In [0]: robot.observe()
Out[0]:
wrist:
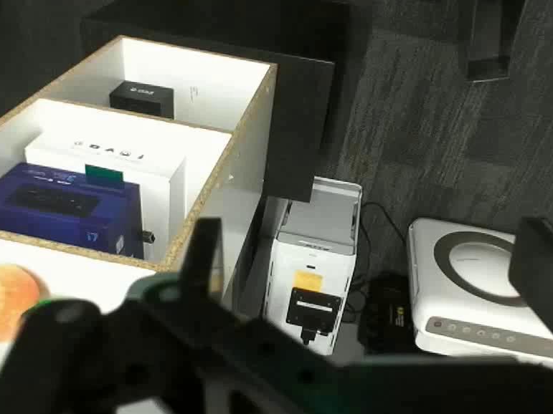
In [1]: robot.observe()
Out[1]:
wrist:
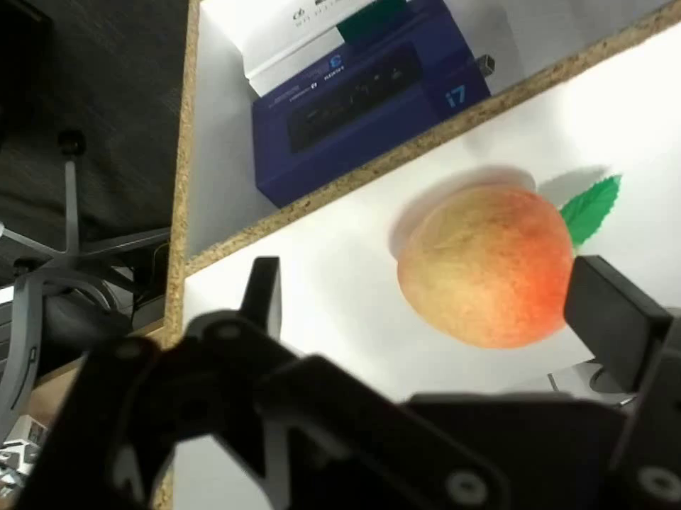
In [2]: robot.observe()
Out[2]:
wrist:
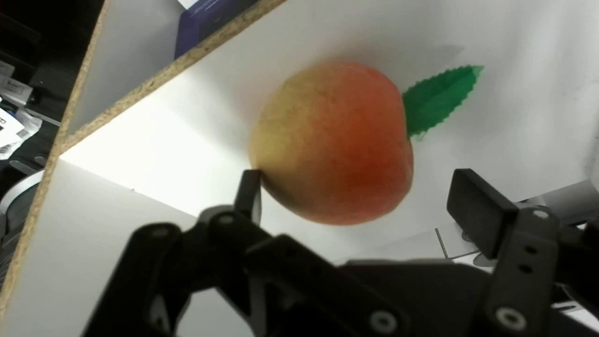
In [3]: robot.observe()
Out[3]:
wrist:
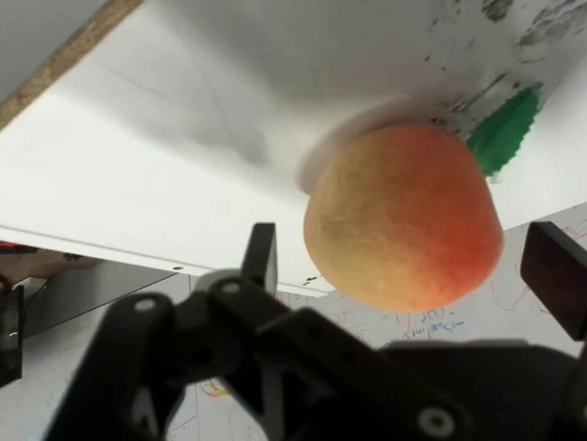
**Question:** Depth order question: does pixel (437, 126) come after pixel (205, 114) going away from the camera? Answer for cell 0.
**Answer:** yep

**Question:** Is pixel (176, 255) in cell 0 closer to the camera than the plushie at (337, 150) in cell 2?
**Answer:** nope

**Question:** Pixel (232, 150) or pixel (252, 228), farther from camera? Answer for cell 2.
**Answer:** pixel (232, 150)

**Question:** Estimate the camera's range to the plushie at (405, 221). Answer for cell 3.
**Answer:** 0.168 metres

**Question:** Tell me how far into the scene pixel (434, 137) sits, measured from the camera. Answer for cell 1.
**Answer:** 0.232 metres

